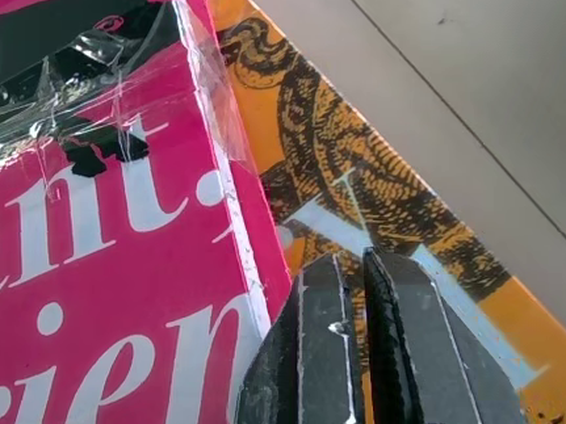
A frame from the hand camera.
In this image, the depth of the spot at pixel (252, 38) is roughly 6.4 in.
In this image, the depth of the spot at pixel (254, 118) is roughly 5.9 in.
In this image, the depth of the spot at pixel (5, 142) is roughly 4.9 in.
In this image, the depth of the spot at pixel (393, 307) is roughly 3.0 in.
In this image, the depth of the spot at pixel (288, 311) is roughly 3.0 in.
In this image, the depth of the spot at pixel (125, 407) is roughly 3.8 in.
